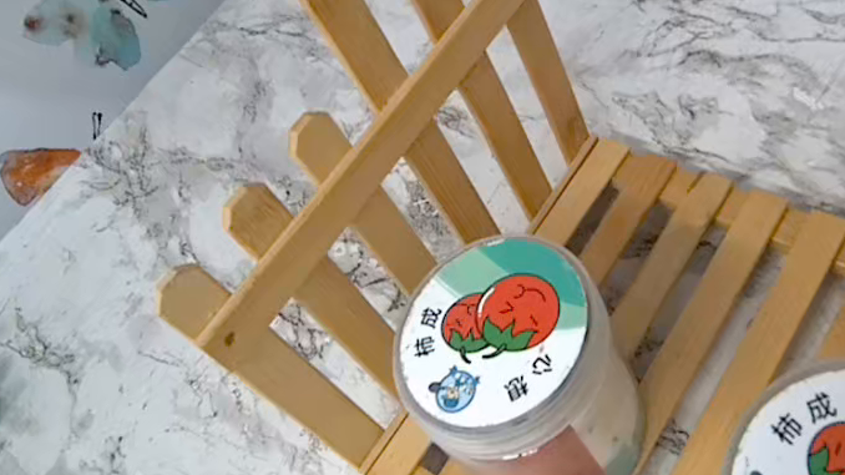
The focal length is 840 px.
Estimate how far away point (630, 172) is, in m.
0.454
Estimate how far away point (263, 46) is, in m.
0.666
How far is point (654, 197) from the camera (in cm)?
43.9
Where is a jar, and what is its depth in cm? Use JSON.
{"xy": [512, 379], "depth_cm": 30.3}
